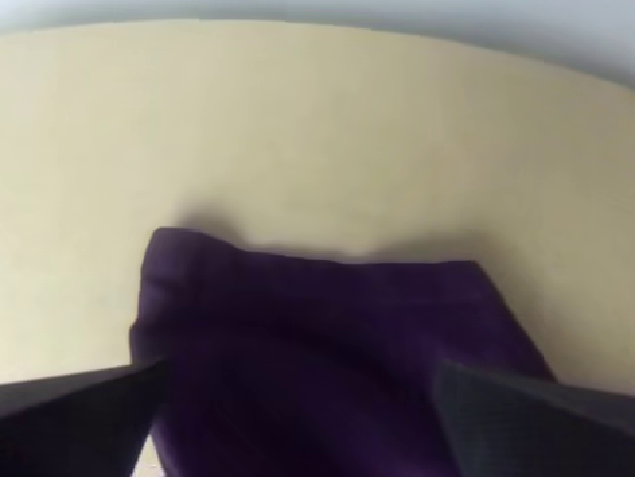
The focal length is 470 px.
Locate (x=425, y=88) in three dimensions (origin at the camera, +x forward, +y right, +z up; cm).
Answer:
(28.4, 7.0, 9.7)

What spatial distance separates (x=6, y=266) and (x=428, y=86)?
273 mm

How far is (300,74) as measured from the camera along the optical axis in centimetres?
27.3

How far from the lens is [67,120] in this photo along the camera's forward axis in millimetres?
240

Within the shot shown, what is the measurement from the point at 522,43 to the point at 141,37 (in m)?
0.357

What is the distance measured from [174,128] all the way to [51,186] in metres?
0.076

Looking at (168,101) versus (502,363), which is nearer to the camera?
(502,363)

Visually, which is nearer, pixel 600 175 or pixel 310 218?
pixel 310 218

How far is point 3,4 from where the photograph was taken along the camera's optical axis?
339mm

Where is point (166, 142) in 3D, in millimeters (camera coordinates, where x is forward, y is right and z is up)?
(243, -83, 54)

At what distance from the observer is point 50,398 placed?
59mm

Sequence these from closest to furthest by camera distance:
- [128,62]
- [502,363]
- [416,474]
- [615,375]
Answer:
[416,474]
[502,363]
[615,375]
[128,62]

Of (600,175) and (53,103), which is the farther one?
(600,175)

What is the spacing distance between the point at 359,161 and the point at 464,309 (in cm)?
10.3

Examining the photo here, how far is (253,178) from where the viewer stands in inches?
9.51

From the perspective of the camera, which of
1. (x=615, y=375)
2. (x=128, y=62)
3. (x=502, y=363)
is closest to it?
(x=502, y=363)

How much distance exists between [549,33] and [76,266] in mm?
456

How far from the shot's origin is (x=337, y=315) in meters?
0.194

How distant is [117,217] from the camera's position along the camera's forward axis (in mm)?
223

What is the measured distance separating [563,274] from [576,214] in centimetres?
4.6

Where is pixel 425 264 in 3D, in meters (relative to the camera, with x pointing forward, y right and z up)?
(0.206, 0.049, -0.012)

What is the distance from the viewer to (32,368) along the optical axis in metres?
0.188

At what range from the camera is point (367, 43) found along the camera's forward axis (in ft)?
0.960
